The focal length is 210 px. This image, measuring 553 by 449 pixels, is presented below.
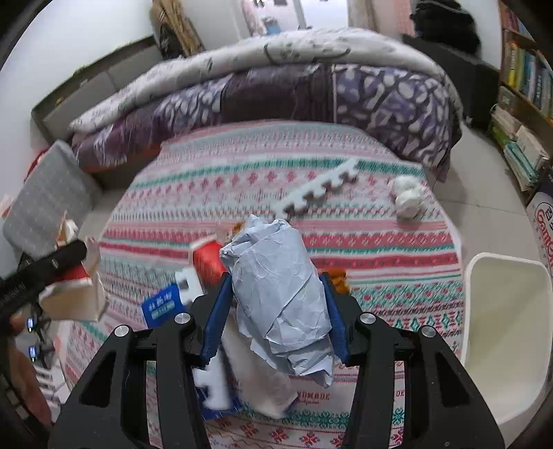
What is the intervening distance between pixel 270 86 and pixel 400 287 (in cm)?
44.7

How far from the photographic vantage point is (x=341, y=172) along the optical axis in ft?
0.870

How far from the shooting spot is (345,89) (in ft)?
1.159

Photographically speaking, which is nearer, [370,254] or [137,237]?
[370,254]

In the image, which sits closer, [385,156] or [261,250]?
[261,250]

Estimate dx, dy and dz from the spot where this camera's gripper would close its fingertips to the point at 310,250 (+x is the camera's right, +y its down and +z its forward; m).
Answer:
(0.036, -0.009, 0.103)

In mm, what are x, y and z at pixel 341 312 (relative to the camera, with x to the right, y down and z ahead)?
(27, 37, 83)

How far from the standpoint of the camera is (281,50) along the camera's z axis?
1.295 feet

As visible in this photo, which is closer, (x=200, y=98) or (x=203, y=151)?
(x=203, y=151)

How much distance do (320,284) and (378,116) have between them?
400mm

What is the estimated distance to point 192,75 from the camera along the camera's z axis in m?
0.499

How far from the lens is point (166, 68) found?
123.0 centimetres

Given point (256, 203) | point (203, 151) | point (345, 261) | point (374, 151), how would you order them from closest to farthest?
point (345, 261), point (256, 203), point (374, 151), point (203, 151)

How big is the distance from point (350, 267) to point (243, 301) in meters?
0.145

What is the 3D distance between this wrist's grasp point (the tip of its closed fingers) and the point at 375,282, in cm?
11.9

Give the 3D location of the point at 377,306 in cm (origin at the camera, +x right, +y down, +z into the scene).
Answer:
(9.6, 7.7, 17.8)

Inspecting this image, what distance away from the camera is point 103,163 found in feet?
2.474

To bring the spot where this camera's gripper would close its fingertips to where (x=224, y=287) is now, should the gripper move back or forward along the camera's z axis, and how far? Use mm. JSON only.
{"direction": "back", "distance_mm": 28}

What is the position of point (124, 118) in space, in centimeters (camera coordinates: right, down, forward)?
(-63.5, -44.8, 63.4)

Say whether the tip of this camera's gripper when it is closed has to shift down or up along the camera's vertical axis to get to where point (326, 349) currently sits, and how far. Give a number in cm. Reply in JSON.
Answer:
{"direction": "down", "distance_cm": 2.1}

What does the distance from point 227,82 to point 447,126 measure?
536 mm

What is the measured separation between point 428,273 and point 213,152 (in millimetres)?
399

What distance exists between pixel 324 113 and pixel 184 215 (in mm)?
338

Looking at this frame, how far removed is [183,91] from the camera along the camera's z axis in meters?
0.522

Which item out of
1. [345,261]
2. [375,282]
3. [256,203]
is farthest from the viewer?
[256,203]

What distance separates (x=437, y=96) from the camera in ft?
0.939

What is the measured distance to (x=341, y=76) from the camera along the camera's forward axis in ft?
1.141
